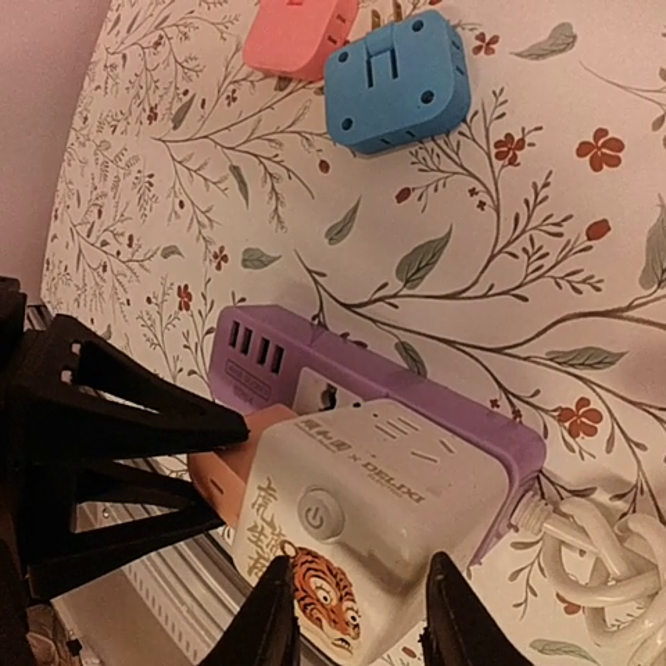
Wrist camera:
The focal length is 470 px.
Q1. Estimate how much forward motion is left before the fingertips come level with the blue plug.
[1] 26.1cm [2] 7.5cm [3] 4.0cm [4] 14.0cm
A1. [4]

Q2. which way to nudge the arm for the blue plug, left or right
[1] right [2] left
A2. [1]

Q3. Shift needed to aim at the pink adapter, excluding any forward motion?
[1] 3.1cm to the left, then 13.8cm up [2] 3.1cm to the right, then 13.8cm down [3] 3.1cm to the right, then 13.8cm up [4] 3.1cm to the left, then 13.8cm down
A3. [1]

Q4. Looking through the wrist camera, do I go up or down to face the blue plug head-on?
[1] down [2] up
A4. [2]

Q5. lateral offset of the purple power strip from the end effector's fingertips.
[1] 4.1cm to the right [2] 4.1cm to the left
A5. [2]

